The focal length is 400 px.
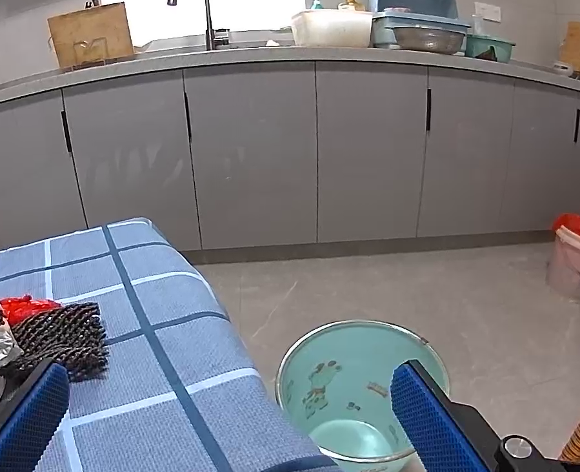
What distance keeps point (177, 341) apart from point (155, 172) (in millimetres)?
1030

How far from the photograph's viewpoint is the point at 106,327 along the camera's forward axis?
0.399 m

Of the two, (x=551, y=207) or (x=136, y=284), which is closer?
(x=136, y=284)

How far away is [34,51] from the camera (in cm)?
149.1

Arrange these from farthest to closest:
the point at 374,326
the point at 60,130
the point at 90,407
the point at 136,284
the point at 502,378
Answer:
the point at 60,130 > the point at 502,378 > the point at 374,326 > the point at 136,284 > the point at 90,407

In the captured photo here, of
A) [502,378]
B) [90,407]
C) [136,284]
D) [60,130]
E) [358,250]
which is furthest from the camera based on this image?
[358,250]

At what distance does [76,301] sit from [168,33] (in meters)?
1.563

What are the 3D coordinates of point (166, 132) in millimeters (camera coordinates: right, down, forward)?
(-398, -345, 1241)

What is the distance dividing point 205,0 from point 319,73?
64.3 cm

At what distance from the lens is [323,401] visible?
60.3 centimetres

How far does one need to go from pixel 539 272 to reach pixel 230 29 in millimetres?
1698

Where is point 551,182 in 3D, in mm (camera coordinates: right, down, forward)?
(1185, -246, 1497)

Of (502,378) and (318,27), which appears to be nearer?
(502,378)

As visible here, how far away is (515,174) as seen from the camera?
4.785 feet

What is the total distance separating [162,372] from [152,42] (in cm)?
168.7

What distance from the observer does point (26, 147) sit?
117.7cm

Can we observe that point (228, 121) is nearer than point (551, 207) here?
Yes

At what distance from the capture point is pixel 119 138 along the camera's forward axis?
1.225 metres

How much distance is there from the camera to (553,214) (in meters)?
1.573

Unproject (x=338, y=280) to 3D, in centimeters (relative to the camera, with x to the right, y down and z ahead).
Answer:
(17.4, 15.6, 141.0)

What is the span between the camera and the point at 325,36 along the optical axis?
1190 millimetres

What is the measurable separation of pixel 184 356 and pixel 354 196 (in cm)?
114.6

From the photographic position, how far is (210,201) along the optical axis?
1367mm
